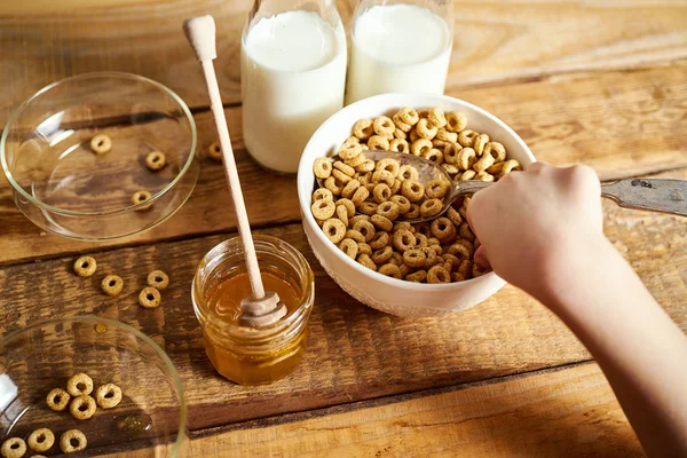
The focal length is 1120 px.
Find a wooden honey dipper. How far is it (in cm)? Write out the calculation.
Pixel: (261, 299)
Endpoints: (197, 17), (266, 324)
Size in the image = √((266 - 197)² + (324 - 17)²) = 315 px
Actual size ≈ 15.9 cm
Depth = focal length × actual size / size in the image = 1120 × 15.9 / 315 = 56.5 cm
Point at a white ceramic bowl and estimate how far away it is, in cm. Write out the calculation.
Pixel: (366, 277)
Endpoints: (396, 94), (399, 314)
Size in the image = √((399 - 396)² + (314 - 94)²) = 220 px
Actual size ≈ 11.6 cm
Depth = focal length × actual size / size in the image = 1120 × 11.6 / 220 = 59.1 cm
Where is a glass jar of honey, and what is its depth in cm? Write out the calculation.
Pixel: (226, 310)
Endpoints: (253, 236), (254, 384)
Size in the image = √((254 - 253)² + (384 - 236)²) = 148 px
Actual size ≈ 7.9 cm
Depth = focal length × actual size / size in the image = 1120 × 7.9 / 148 = 59.8 cm
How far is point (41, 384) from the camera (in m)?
0.603
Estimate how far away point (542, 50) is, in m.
0.771
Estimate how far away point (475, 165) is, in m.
0.636
